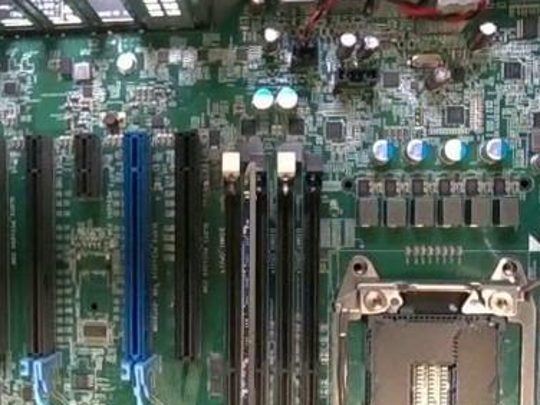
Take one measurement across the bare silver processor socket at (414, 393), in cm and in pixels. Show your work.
Actual span ≈ 7.8 cm
Edge pixels: (331, 393), (534, 393)
Span in the image = 534 - 331 = 203 px
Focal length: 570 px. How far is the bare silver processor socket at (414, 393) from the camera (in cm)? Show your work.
Distance from the camera = focal length × actual span / span in the image = 570 × 7.8 / 203 = 21.9 cm
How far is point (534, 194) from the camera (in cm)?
21.5
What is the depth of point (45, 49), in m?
0.23
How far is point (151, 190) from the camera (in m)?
0.23
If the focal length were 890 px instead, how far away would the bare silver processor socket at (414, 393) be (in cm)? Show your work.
Distance from the camera = focal length × actual span / span in the image = 890 × 7.8 / 203 = 34.2 cm
